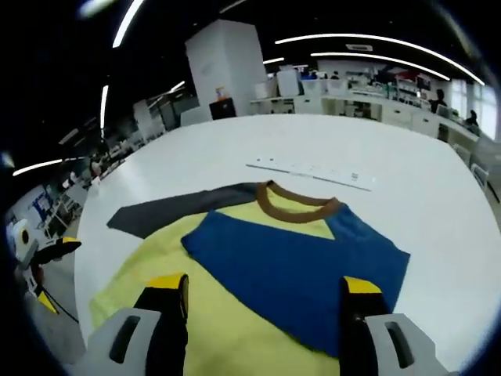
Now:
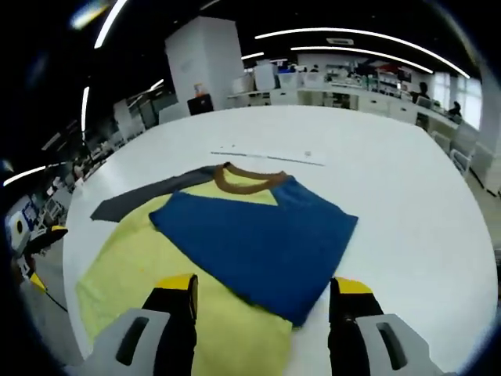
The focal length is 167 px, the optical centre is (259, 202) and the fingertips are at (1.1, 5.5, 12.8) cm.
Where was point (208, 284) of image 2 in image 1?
[255, 325]
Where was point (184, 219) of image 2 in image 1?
[226, 249]
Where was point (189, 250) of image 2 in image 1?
[229, 284]
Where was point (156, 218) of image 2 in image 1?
[189, 243]
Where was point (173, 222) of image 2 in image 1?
[210, 250]
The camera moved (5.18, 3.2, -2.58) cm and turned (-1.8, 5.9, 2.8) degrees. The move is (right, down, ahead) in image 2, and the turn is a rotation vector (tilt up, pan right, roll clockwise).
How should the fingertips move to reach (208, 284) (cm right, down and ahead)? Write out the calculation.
Same point in image 1: (255, 325)
Lens distortion: too large to triangulate
Depth by eye ≈ 15.6 cm
Right of the camera ≈ -5.4 cm
Down from the camera ≈ 8.8 cm
From the fingertips = (right, down, depth) - fingertips = (-5.4, 8.8, 15.6) - (1.1, 5.5, 12.8) = (-6.5, 3.3, 2.8) cm
Would the fingertips close on that exact spot? no
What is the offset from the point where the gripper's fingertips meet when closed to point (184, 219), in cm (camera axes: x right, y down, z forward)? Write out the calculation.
Same point in image 1: (226, 249)
Lens distortion: small
With the camera's turn undone = (226, 249) rotated by (1.8, -5.9, -2.8) degrees = (210, 246)
Parallax in y = 246 - 219 = 27 px
Pixels from centre = 246 - 202 = 44 px
Depth = (focal length × move down - pixels from centre × move ahead) / parallax = (167 × 3.2 - 44 × (-2.58)) / 27 = (534.4 - (-113.52)) / 27 = 647.92 / 27 = 24.0 cm
Right of the camera ≈ -11.7 cm
Down from the camera ≈ 2.8 cm
From the fingertips = (right, down, depth) - fingertips = (-11.7, 2.8, 24.0) - (1.1, 5.5, 12.8) = (-12.8, -2.7, 11.2) cm
Would the fingertips close on that exact spot? no
